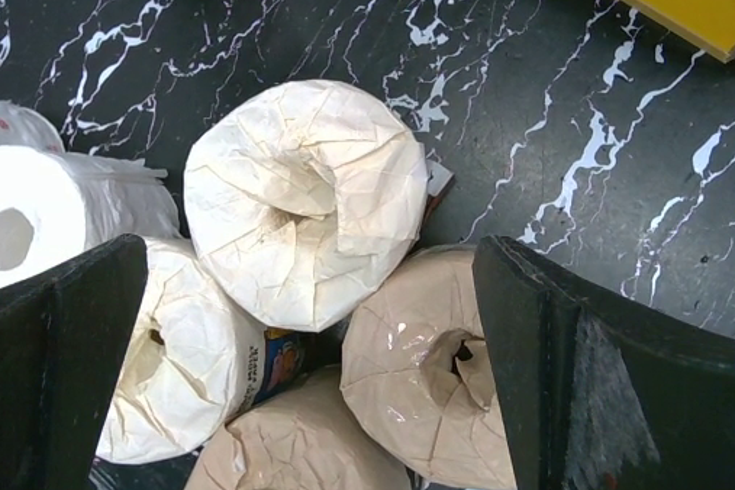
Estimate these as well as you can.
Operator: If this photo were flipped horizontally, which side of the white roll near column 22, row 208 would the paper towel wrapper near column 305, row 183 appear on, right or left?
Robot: left
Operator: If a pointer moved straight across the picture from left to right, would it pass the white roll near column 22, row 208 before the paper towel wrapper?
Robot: yes
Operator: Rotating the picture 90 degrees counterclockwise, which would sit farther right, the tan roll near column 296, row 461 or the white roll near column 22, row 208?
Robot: the tan roll
